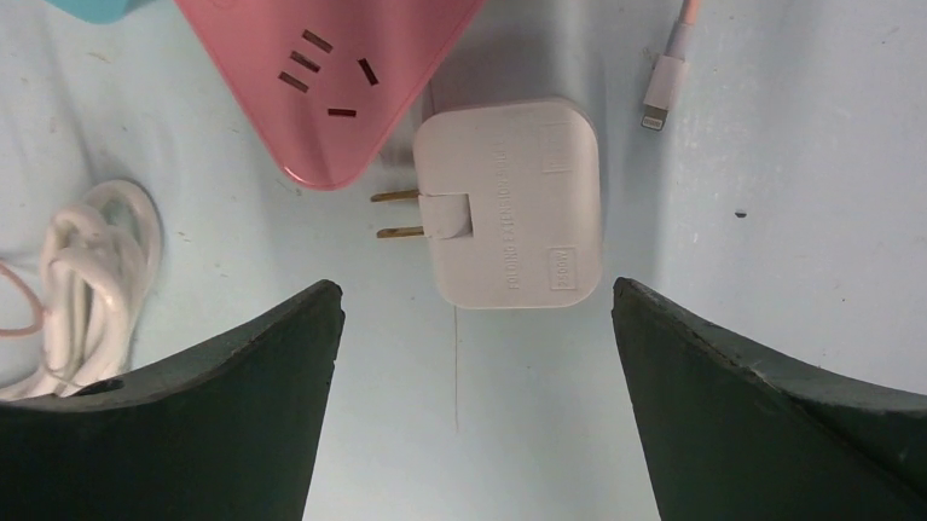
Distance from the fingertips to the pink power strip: 3 inches.
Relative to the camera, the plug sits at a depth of 6 inches.
